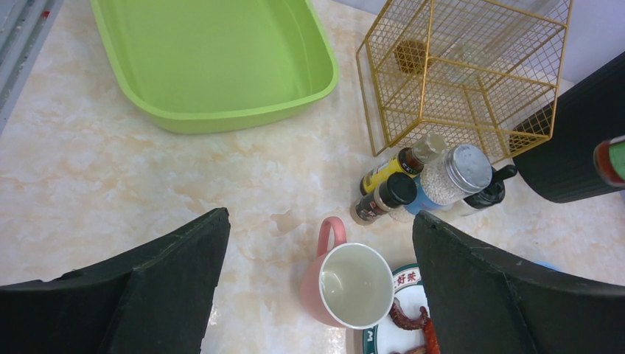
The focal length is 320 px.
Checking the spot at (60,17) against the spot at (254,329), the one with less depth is the spot at (254,329).
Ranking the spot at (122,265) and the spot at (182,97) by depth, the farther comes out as the spot at (182,97).
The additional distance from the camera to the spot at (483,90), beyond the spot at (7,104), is thirty centimetres.
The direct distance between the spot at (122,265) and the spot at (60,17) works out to fifty centimetres.
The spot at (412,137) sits fifty-four centimetres from the camera.
